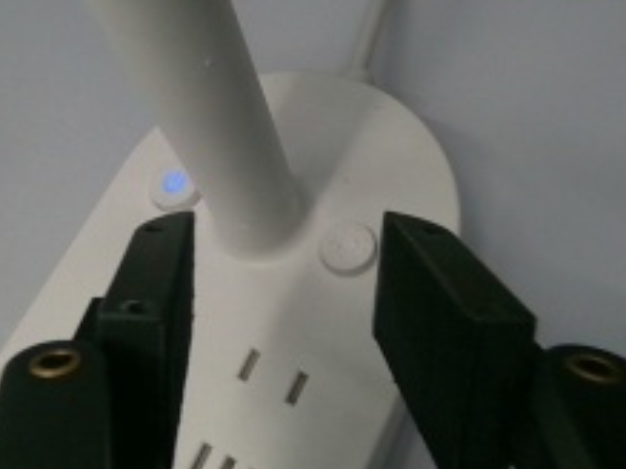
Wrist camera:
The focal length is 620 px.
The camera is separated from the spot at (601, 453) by 61 mm.
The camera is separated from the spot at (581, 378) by 71 mm.
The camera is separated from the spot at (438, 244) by 93 mm.
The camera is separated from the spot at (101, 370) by 65 mm.
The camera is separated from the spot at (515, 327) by 75 mm.
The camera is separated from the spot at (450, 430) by 81 mm.
